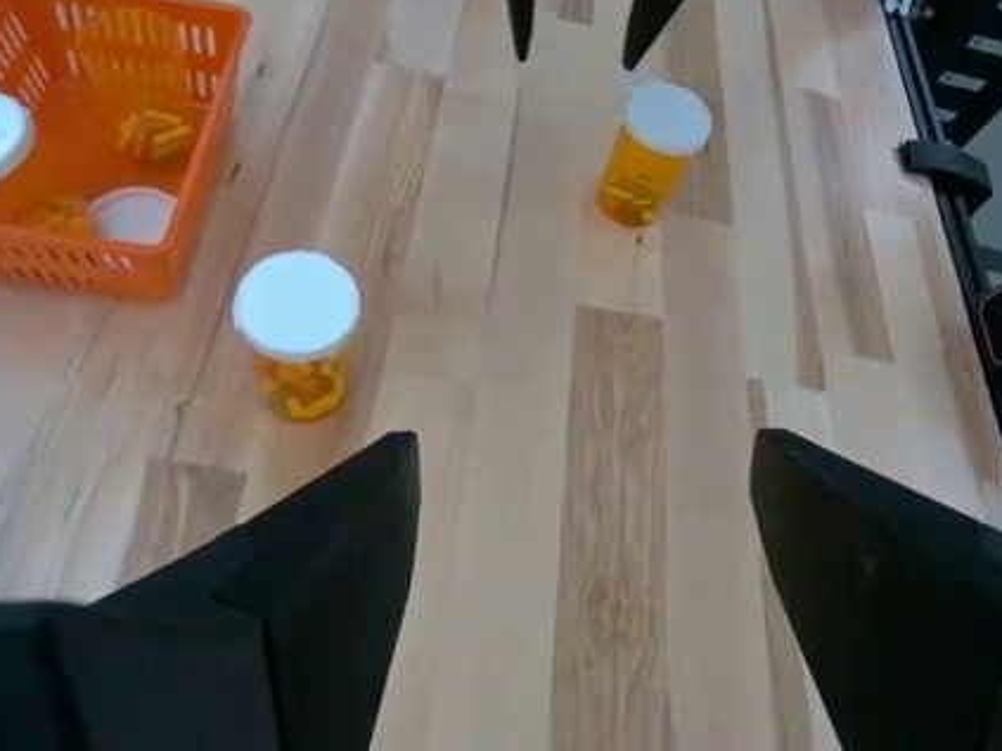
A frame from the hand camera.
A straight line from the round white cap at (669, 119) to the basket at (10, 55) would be 31.1 centimetres long.
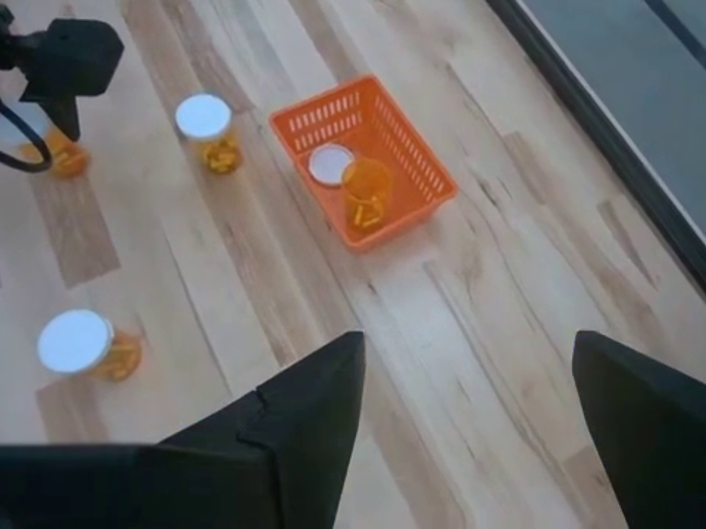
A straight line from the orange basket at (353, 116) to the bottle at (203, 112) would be 14.0 centimetres long.
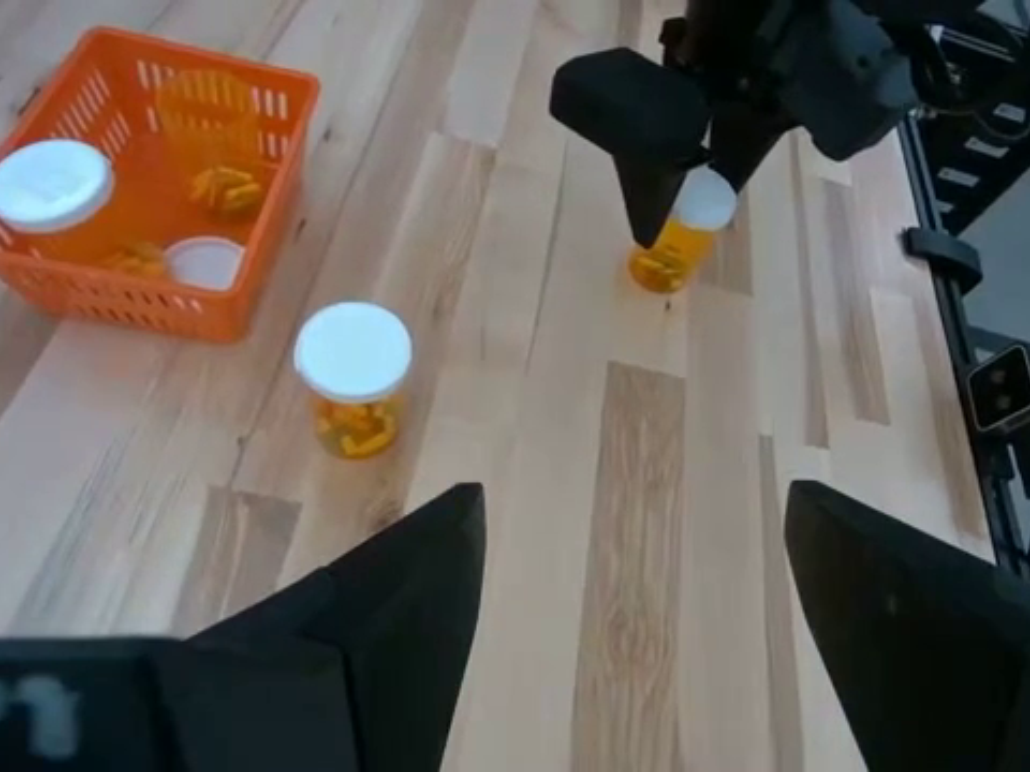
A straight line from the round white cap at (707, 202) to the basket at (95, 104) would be 31.6 centimetres long.
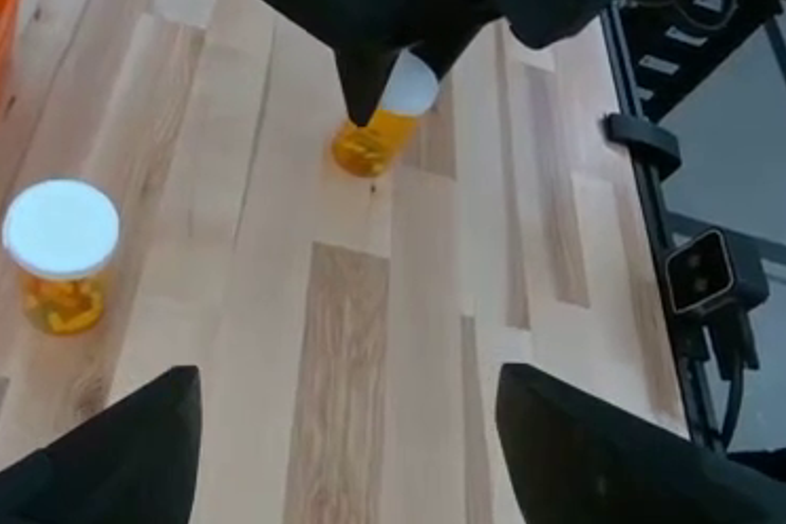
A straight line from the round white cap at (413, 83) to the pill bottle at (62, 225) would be 20.7 centimetres long.
